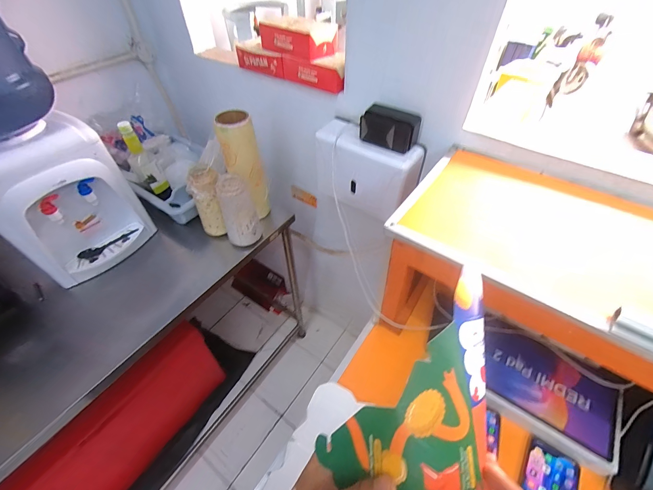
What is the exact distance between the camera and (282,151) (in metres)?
1.08

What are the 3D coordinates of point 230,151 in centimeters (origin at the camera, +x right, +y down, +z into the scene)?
(-25.5, -25.0, 80.3)

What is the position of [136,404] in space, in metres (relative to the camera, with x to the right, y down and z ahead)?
(-0.672, 0.563, 1.068)

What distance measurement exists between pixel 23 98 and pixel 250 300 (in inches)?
55.64

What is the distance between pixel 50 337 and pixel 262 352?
974mm

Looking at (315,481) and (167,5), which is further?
(167,5)

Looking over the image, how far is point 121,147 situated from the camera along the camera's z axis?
114.1 centimetres

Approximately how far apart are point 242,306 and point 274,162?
41.52 inches

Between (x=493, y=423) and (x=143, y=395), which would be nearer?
(x=493, y=423)

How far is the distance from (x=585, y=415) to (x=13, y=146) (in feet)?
4.17

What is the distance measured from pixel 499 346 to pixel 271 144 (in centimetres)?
91.1

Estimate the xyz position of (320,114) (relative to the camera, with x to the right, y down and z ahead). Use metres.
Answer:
(-0.020, -0.419, 0.966)

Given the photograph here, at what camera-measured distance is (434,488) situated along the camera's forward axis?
8.18 inches

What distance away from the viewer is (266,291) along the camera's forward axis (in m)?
1.79

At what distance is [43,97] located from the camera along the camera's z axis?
66.5 centimetres

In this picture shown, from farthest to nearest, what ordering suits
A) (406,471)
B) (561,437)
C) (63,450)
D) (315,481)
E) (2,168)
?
1. (63,450)
2. (2,168)
3. (561,437)
4. (315,481)
5. (406,471)

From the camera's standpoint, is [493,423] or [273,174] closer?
[493,423]

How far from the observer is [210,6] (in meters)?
1.06

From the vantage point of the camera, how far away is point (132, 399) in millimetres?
1032

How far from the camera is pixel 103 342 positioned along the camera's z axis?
2.770 feet

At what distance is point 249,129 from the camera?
790 millimetres

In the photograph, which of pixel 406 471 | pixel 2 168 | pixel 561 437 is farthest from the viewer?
pixel 2 168

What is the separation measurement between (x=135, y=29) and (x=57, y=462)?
143.5 cm
